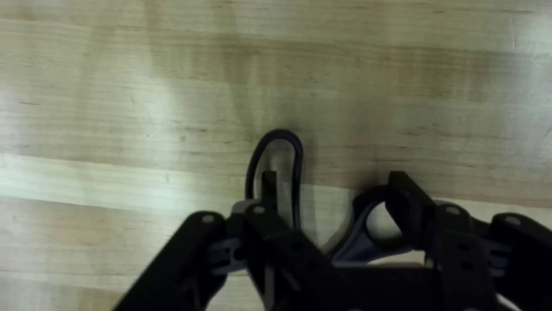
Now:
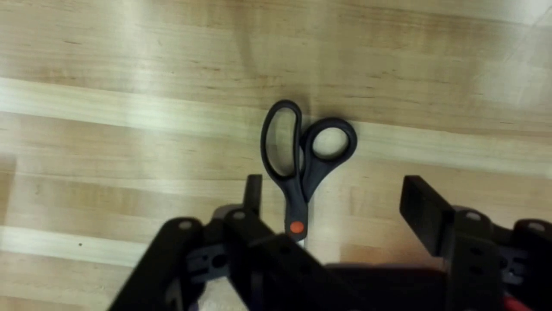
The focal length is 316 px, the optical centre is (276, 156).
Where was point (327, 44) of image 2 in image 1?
[343, 94]
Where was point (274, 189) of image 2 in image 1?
hidden
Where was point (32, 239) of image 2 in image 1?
out of view
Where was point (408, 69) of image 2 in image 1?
[454, 123]
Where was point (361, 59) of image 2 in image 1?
[389, 112]
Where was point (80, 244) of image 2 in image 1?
out of view
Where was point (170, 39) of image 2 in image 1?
[145, 95]
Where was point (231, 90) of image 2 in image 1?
[221, 156]
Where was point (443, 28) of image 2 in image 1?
[496, 68]
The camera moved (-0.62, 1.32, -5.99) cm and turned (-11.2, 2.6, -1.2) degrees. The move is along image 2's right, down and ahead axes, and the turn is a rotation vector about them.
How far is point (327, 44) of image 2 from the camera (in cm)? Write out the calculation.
In image 1: (343, 94)
Lens distortion: small
Without the rotation = (343, 94) rotated by (11.2, -2.6, 1.2) degrees = (334, 29)
Shift in y = 29 - 44 = -15 px
Pixels from centre = 29 - 156 = -127 px
Depth = (focal length * move down - pixels from centre * move ahead) / shift = (316 * 1.32 - (-127) * (-5.99)) / (-15) = (417.12 - 760.73) / (-15) = -343.61 / (-15) = 22.9 cm
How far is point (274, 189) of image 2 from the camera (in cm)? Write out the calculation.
In image 1: hidden, so can't triangulate
Depth ~ 26.7 cm
